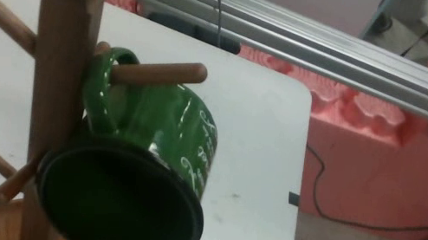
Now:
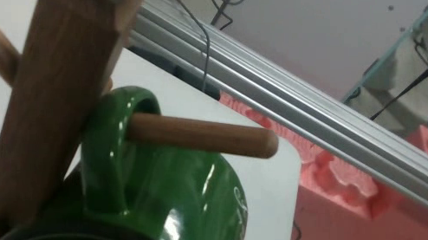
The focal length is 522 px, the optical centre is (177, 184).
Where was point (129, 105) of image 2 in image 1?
[111, 59]
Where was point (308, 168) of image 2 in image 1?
[333, 105]
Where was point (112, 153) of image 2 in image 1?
[102, 93]
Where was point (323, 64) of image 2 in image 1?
[337, 2]
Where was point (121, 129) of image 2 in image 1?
[106, 77]
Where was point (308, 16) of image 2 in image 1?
out of view
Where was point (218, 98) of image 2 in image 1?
[238, 51]
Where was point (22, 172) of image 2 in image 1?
[50, 116]
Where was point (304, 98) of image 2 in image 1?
[317, 38]
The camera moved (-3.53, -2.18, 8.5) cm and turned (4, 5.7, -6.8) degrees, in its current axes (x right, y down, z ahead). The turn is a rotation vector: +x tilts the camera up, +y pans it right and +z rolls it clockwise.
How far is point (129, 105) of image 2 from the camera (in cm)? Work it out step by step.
In image 1: (111, 59)
Lens distortion: small
With the camera's turn undone = (111, 59) rotated by (-4, -5.7, 6.8) degrees = (72, 85)
Parallax in x = 72 - 129 = -57 px
Pixels from centre = 72 - 177 = -105 px
Depth = (focal length · move right - pixels from centre · move ahead) / parallax = (522 · (-3.53) - (-105) · 8.5) / (-57) = (-1842.66 - (-892.5)) / (-57) = -950.16 / (-57) = 16.7 cm
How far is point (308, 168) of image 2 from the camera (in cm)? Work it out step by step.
In image 1: (333, 105)
Lens distortion: small
With the camera's turn undone = (333, 105) rotated by (-4, -5.7, 6.8) degrees = (283, 159)
Parallax in x = 283 - 308 = -25 px
Pixels from centre = 283 - 177 = 106 px
Depth = (focal length · move right - pixels from centre · move ahead) / parallax = (522 · (-3.53) - 106 · 8.5) / (-25) = (-1842.66 - 901) / (-25) = -2743.66 / (-25) = 109.7 cm
